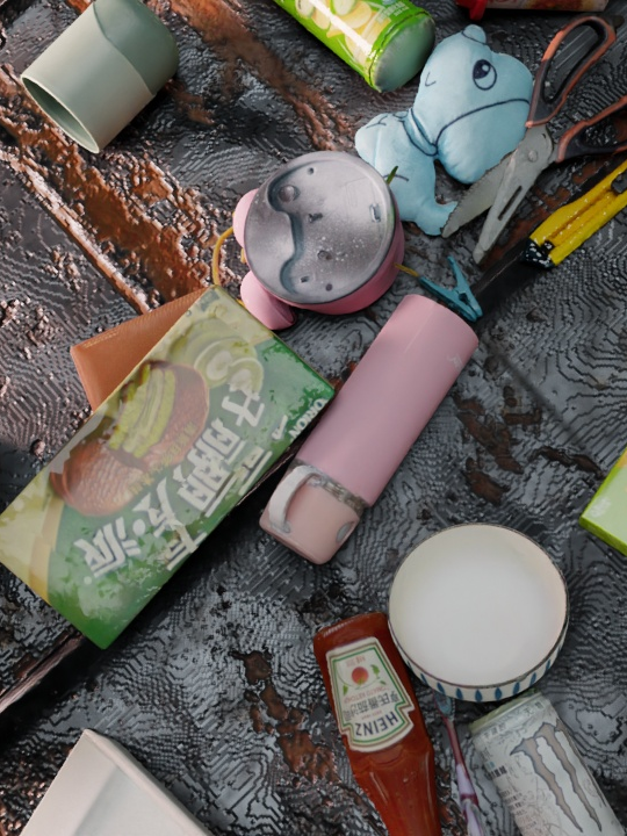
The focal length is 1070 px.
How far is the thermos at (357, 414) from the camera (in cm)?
74.8
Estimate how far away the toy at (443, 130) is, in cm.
82.9
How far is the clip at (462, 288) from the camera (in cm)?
80.8
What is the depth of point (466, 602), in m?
0.67
